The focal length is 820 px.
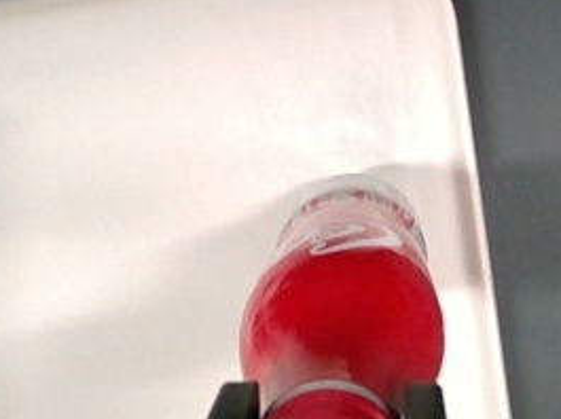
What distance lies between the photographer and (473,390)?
32.6 centimetres

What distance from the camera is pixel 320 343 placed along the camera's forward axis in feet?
0.539

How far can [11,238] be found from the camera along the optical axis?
1.139 feet

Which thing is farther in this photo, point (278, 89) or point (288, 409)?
point (278, 89)

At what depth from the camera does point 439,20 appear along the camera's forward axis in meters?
0.303

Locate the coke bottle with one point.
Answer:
(337, 371)

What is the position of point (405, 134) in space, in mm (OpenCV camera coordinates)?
(49, -29, 313)

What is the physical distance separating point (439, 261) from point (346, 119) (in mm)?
67

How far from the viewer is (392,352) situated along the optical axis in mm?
166

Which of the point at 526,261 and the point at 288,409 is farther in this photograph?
the point at 526,261

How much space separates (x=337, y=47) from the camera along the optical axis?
0.311 meters

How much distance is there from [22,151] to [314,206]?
0.147 metres

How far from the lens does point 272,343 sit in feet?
0.563

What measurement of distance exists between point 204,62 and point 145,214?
0.217 ft

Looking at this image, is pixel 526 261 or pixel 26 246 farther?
pixel 26 246

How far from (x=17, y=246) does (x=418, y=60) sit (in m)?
0.179

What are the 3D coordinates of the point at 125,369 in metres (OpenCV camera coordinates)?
(-0.063, 0.065, 0.351)

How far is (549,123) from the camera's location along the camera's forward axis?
0.306m
